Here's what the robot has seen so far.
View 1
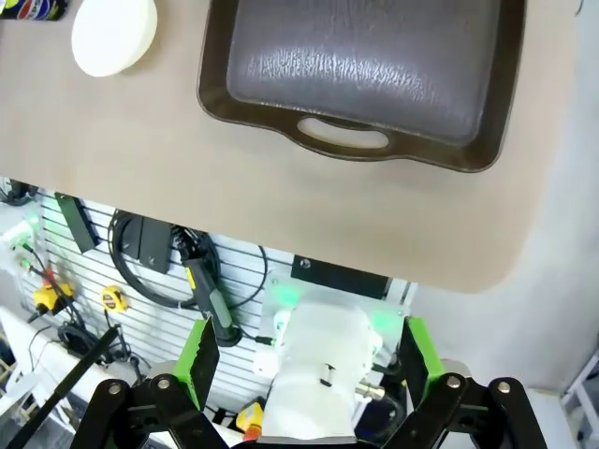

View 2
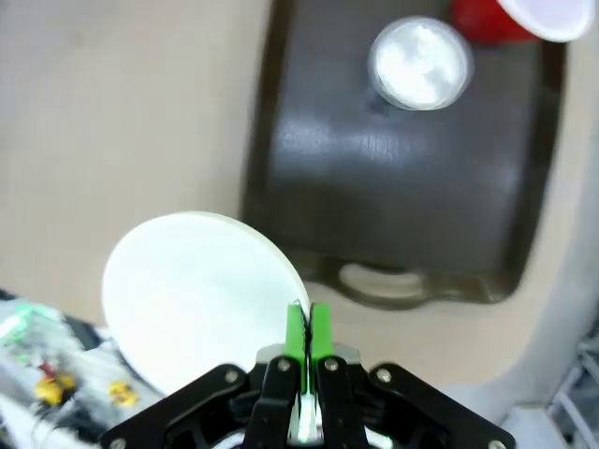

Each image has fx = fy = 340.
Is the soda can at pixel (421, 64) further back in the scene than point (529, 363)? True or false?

false

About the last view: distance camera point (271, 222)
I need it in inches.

12.6 in

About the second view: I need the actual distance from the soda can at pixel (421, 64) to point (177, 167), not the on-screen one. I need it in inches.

9.6 in

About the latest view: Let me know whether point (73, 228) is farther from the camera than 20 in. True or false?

false

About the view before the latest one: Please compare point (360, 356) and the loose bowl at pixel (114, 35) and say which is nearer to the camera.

the loose bowl at pixel (114, 35)

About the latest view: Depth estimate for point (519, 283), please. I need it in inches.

11.5 in

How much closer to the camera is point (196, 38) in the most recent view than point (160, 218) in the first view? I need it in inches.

4.6 in

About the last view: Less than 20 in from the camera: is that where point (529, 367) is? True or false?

false

